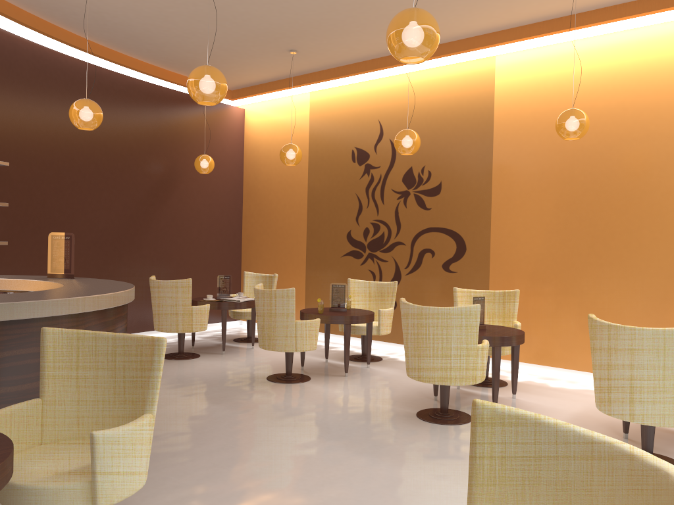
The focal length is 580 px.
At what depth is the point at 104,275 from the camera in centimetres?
805

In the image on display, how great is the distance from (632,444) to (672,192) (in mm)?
2897

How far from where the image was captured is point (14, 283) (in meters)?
5.04

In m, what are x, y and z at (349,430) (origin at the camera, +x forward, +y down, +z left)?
(4.61, 1.41, -0.10)

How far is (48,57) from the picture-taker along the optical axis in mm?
7172

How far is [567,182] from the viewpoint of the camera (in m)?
6.72

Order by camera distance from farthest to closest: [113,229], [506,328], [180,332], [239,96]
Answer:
1. [239,96]
2. [113,229]
3. [180,332]
4. [506,328]

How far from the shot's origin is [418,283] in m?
7.96

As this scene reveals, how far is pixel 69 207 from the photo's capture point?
7.52 metres

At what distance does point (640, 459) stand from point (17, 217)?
279 inches

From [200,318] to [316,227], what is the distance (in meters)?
2.66

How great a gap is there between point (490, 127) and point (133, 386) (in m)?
5.76

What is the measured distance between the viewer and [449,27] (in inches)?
264

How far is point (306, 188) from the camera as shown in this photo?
927cm

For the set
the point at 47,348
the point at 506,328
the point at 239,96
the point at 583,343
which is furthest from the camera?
the point at 239,96

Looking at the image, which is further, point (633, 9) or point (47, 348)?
point (633, 9)

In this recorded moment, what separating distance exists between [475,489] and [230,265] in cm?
866

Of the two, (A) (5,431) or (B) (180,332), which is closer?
(A) (5,431)

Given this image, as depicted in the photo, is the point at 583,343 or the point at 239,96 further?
the point at 239,96

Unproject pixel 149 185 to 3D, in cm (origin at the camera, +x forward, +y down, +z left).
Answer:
(867, -100, 279)

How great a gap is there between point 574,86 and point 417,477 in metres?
4.97

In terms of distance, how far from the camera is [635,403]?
378 cm

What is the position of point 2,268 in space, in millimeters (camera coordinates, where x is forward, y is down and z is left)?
(6650, 184, 3806)
